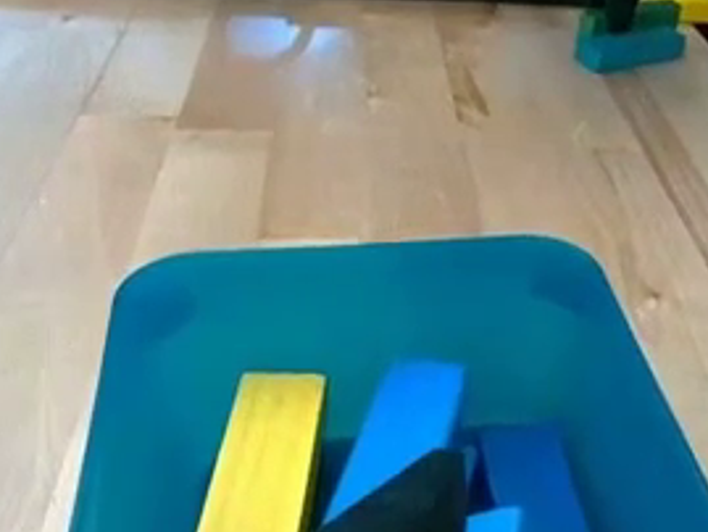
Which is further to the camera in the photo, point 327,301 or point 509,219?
point 509,219

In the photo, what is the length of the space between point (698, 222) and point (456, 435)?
21.3 centimetres

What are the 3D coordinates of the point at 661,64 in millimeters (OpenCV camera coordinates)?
(197, -130, 531)

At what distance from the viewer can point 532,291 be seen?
25.0cm

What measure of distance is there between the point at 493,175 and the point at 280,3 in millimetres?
253

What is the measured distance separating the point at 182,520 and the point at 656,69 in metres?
0.418

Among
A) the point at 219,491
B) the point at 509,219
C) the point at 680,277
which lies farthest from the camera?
the point at 509,219

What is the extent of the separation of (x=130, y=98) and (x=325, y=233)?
163 mm

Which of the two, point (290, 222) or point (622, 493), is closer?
point (622, 493)

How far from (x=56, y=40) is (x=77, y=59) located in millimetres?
30

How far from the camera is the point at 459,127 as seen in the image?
45.6 cm

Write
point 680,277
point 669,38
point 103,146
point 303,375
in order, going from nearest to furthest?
point 303,375 < point 680,277 < point 103,146 < point 669,38

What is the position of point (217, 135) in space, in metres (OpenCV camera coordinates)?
(-0.063, -0.062, 0.446)

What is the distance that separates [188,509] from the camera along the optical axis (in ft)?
0.798

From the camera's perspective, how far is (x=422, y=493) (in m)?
0.087

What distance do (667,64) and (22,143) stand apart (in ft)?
1.210

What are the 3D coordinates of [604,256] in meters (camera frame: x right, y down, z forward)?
(0.107, -0.005, 0.356)

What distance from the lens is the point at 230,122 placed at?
1.507 ft

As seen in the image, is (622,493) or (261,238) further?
(261,238)

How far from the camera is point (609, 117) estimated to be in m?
0.466

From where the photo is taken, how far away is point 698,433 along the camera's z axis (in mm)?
269

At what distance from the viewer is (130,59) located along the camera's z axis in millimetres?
522

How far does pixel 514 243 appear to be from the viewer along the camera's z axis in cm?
24.8
